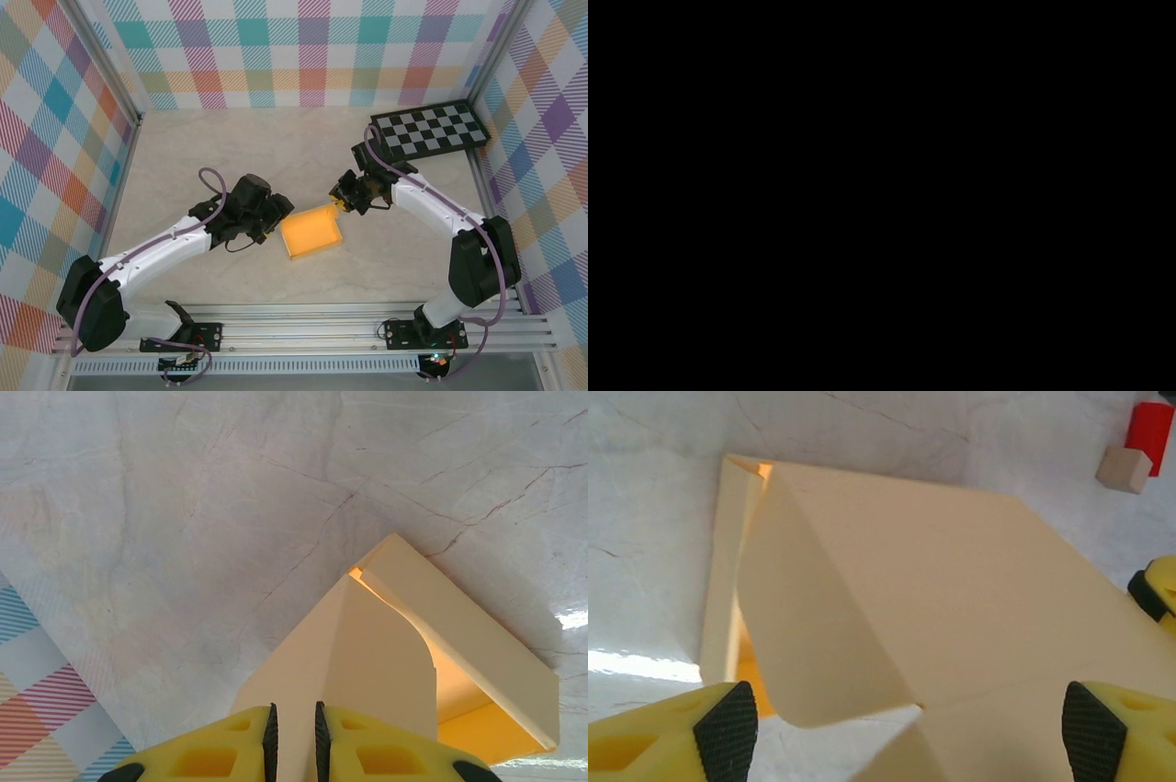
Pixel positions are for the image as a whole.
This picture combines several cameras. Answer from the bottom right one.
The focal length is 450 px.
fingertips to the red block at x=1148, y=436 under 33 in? Yep.
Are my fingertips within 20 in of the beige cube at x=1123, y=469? Yep.
